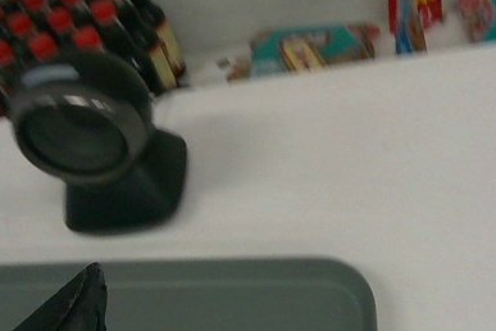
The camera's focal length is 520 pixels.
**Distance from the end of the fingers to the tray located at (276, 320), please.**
Around 22.6 cm

